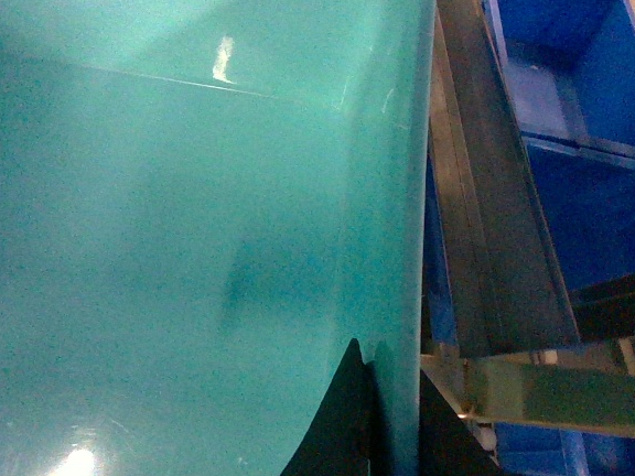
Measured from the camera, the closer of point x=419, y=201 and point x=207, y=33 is point x=419, y=201.
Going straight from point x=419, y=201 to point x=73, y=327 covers six inches.
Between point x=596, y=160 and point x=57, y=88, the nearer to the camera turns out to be point x=57, y=88.
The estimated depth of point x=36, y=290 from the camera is seven inches.
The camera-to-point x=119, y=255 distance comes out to seven inches.
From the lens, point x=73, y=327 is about seven inches away.
